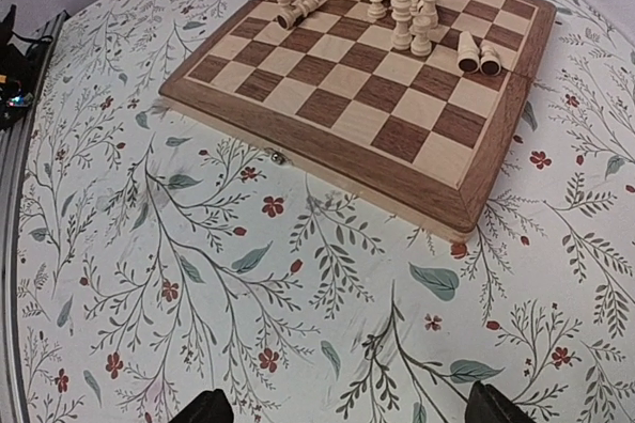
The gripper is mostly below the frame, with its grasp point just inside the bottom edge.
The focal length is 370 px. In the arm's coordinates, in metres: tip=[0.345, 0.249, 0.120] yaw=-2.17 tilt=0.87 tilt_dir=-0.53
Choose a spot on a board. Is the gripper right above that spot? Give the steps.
Board: pixel (398, 128)
Going straight down, the gripper lands at: (364, 392)
Gap right in the picture ≈ 0.032 m
Gap up in the picture ≈ 0.162 m
Picture right, in the arm's axes = (cos(yaw), sin(yaw)) = (cos(-2.17), sin(-2.17)) = (-0.564, -0.826)
Picture up, in the arm's axes = (-sin(yaw), cos(yaw)) = (0.826, -0.564)
Move = gap right * picture right + gap up * picture up = 0.032 * (-0.564, -0.826) + 0.162 * (0.826, -0.564) = (0.116, -0.118) m
Goal = tip + move = (0.345, 0.249) + (0.116, -0.118) = (0.461, 0.131) m
Length of the move = sqrt(0.116^2 + (-0.118)^2) = 0.165 m
Lined up (within 0.02 m)? 0.165 >= 0.02, so no
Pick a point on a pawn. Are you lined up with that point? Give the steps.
Pawn: pixel (421, 46)
Going straight down, the gripper lands at: (364, 392)
Gap right in the picture ≈ 0.060 m
Gap up in the picture ≈ 0.238 m
Picture right, in the arm's axes = (cos(yaw), sin(yaw)) = (cos(-2.17), sin(-2.17)) = (-0.564, -0.826)
Picture up, in the arm's axes = (-sin(yaw), cos(yaw)) = (0.826, -0.564)
Move = gap right * picture right + gap up * picture up = 0.060 * (-0.564, -0.826) + 0.238 * (0.826, -0.564) = (0.163, -0.184) m
Goal = tip + move = (0.345, 0.249) + (0.163, -0.184) = (0.508, 0.065) m
Length of the move = sqrt(0.163^2 + (-0.184)^2) = 0.246 m
Lined up (within 0.02 m)? 0.246 >= 0.02, so no
